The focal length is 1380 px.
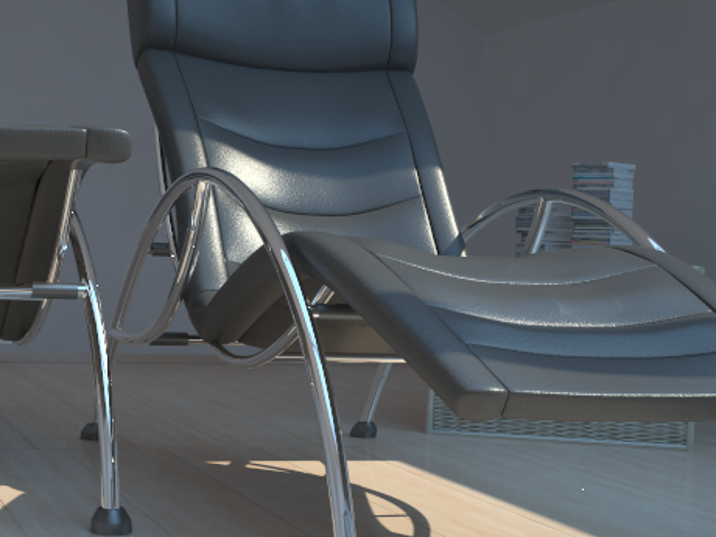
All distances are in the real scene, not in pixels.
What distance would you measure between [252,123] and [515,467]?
1.06m

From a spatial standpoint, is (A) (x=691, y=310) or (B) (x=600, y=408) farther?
(A) (x=691, y=310)

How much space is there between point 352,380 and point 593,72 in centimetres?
153

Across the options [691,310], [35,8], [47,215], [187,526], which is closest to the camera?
[691,310]

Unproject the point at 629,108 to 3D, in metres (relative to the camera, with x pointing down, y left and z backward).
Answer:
(-0.60, -1.01, -5.28)

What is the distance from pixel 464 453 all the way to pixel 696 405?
5.46ft

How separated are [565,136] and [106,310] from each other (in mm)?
2013

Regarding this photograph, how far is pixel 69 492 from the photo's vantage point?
9.12 ft

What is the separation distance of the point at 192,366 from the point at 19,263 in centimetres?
294

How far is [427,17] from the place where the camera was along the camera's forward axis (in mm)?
6242

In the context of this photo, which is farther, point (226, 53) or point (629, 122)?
point (629, 122)

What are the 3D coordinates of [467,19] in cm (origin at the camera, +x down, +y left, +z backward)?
(-111, -48, -628)

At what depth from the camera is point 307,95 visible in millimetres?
3406

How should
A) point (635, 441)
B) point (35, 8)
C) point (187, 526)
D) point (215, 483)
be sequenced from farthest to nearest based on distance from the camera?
point (35, 8) → point (635, 441) → point (215, 483) → point (187, 526)

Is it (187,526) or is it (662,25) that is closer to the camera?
(187,526)

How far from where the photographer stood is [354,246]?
7.31 ft

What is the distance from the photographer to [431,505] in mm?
2854

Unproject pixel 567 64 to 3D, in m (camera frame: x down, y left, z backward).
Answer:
(-0.82, -0.84, -5.70)

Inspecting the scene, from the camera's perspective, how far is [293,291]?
2.19 m

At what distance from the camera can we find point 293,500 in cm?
282

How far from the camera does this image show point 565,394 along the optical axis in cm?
189

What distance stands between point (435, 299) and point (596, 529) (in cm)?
82

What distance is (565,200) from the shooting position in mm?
2893
